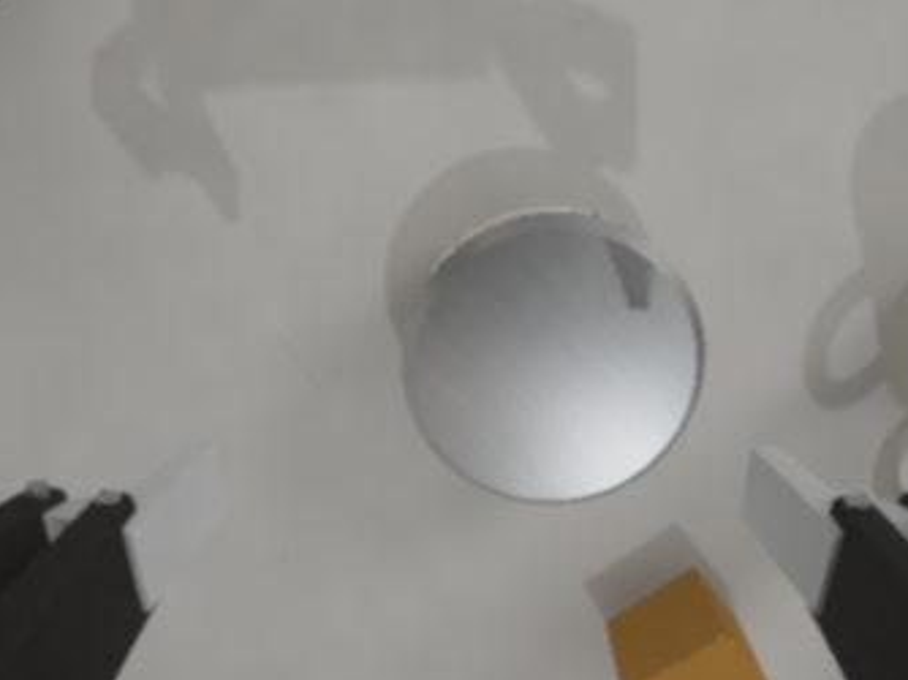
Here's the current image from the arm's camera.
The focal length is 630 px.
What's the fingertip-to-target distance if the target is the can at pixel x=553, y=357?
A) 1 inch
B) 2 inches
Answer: B
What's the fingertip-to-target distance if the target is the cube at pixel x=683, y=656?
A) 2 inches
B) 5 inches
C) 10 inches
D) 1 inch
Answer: B
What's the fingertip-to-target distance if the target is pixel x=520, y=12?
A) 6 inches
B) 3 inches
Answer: A
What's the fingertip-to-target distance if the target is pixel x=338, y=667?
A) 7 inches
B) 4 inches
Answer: A
